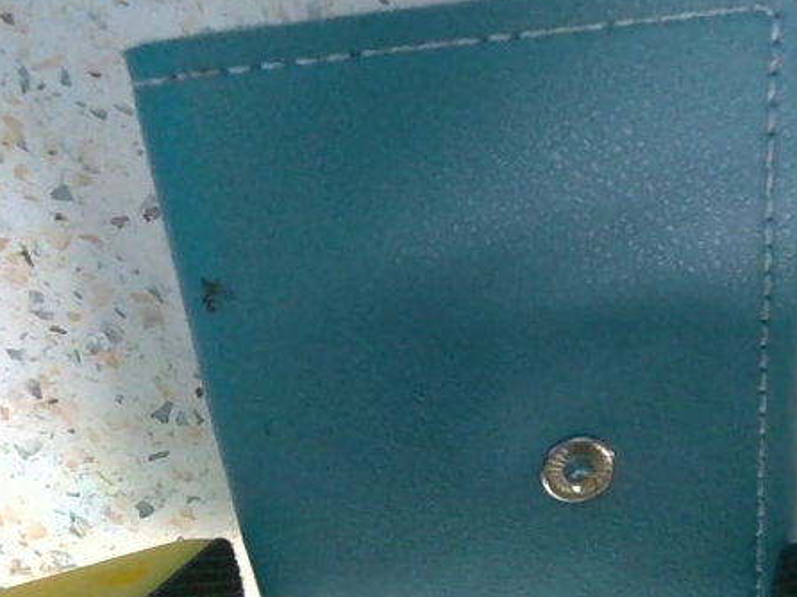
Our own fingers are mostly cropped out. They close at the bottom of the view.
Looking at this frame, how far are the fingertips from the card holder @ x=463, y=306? 4.1 cm
